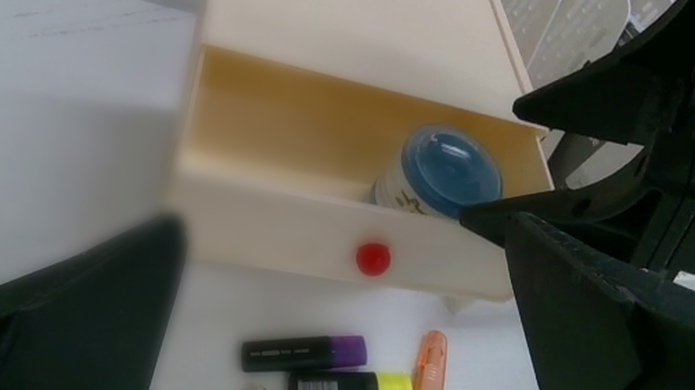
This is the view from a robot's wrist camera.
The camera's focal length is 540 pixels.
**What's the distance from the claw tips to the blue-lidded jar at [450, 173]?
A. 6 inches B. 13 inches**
A. 6 inches

